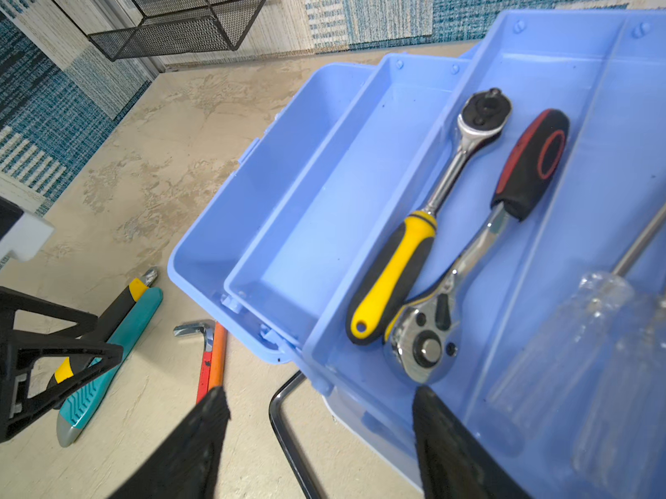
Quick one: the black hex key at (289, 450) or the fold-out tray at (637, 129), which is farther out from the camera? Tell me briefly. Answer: The black hex key is farther.
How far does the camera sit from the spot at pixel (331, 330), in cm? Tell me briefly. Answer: I'd say 12.5 centimetres.
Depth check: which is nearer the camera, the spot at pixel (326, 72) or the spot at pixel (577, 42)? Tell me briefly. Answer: Looks like the spot at pixel (577, 42).
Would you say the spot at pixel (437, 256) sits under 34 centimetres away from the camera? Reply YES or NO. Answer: YES
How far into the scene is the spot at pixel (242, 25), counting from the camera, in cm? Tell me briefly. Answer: It's roughly 40.5 centimetres from the lens.
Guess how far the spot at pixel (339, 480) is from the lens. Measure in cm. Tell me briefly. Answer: Around 20.4 centimetres.
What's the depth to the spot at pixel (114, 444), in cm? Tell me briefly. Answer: About 25.9 centimetres from the camera.
